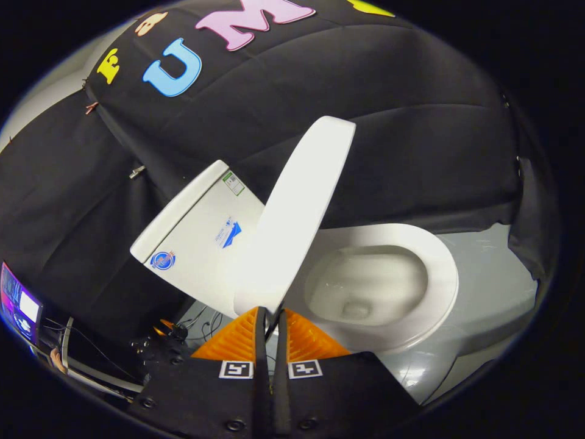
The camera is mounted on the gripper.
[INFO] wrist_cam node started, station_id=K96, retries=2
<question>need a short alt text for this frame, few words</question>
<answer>Gripper in front of a white toilet</answer>
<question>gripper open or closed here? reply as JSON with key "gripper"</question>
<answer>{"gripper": "closed"}</answer>
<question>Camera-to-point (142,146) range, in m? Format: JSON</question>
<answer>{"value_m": 0.919}</answer>
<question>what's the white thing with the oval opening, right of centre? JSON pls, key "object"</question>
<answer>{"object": "toilet bowl"}</answer>
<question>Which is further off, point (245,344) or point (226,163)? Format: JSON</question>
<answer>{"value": "point (226,163)"}</answer>
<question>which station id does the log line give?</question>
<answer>The station id in the log is K96.</answer>
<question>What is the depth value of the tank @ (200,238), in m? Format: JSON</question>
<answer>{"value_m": 0.409}</answer>
